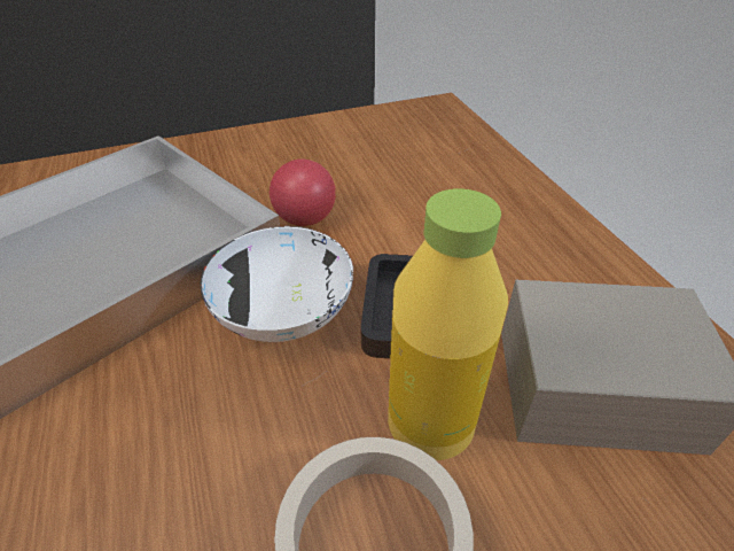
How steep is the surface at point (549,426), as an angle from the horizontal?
90 deg
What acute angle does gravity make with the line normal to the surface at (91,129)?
90 deg
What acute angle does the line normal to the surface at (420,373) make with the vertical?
90 deg
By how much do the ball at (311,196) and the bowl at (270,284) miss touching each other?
3 centimetres
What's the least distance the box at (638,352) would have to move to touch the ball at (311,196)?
17 centimetres
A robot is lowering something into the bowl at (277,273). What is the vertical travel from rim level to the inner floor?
4 centimetres
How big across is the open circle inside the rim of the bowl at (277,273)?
10 centimetres
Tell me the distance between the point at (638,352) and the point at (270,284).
25 centimetres
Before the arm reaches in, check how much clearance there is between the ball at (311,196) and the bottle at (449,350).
17 centimetres
